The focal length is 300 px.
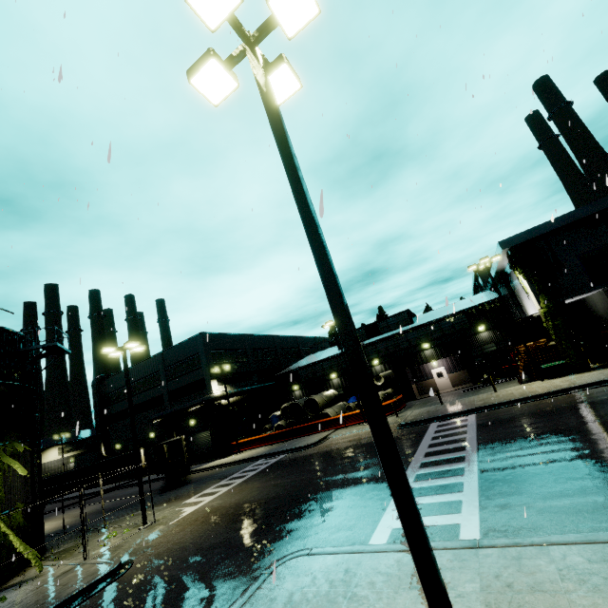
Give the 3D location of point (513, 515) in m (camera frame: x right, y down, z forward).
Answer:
(5.25, 5.30, 7.62)

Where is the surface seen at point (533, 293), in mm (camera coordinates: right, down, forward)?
(17110, -815, 22672)

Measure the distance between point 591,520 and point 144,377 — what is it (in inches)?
1861

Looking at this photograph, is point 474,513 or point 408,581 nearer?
point 408,581

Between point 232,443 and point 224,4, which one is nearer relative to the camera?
point 224,4

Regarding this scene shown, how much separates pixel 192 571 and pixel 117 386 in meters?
44.4

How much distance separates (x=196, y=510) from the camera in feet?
55.4

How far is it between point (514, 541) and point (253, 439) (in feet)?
103

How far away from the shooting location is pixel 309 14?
16.3 feet

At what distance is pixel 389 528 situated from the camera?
8773 mm

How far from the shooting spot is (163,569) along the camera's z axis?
10.6m

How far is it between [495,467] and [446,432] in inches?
271

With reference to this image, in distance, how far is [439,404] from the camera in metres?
26.8

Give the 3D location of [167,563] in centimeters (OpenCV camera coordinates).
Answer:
(-494, 941, 1101)

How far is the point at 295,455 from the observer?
78.6 ft

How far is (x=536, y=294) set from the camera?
2258 centimetres

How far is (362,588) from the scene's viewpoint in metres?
6.23

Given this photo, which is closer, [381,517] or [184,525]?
[381,517]

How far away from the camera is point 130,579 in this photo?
10.6m

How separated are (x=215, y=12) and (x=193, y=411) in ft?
132

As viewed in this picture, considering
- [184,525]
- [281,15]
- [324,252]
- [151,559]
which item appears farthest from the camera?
[184,525]

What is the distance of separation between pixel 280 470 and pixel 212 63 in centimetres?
2147

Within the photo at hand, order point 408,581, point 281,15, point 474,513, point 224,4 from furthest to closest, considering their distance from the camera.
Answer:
1. point 474,513
2. point 408,581
3. point 281,15
4. point 224,4
